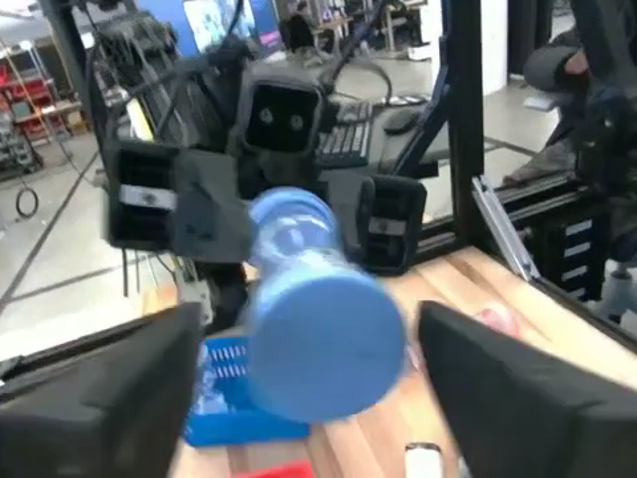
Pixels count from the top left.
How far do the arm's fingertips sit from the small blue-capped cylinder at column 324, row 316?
Roughly 0.8 centimetres.
